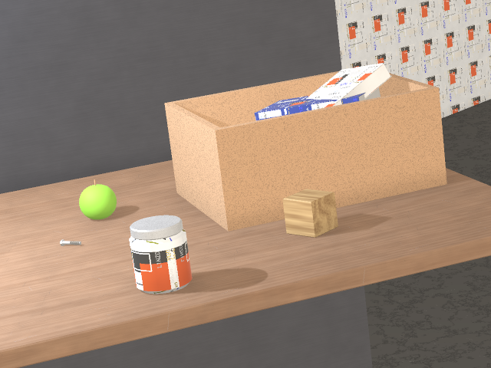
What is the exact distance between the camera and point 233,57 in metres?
2.693

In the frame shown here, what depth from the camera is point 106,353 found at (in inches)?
107.54

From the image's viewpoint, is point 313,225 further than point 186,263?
Yes

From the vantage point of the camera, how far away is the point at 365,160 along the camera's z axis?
2.211m

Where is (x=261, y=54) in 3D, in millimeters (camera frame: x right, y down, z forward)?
(34, -267, 2712)

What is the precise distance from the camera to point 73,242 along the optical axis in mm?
2178

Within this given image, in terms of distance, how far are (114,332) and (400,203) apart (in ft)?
2.005

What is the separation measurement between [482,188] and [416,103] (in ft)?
0.593

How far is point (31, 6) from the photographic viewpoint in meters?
2.536

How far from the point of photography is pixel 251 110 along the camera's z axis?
2.434m

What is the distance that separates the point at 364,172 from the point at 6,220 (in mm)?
661

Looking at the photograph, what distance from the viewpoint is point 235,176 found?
214.0cm

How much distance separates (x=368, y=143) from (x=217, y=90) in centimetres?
56.9

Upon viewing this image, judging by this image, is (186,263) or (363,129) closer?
(186,263)

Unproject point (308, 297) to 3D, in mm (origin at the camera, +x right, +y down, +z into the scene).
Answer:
(89, 163, 1885)

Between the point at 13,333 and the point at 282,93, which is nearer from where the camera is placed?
the point at 13,333

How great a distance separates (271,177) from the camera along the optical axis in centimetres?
216.1
